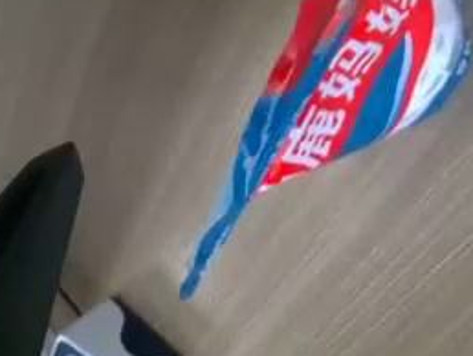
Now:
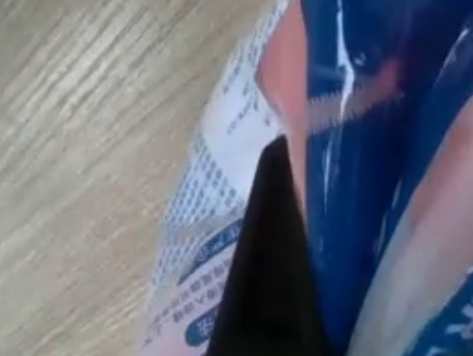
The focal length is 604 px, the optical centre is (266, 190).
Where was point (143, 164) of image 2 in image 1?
hidden
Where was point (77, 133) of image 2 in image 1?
hidden
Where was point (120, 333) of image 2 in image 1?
[327, 198]
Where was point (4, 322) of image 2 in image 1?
[266, 204]
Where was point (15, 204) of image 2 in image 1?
hidden
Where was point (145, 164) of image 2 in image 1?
hidden
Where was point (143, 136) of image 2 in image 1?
hidden
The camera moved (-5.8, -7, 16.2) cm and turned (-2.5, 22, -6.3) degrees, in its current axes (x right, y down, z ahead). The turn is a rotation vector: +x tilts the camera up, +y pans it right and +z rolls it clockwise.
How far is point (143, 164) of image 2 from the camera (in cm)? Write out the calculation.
Same point in image 1: hidden, so can't triangulate
Estimated depth ~ 19.9 cm
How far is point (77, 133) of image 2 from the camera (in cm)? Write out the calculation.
Same point in image 1: hidden, so can't triangulate
Estimated depth ~ 20.1 cm
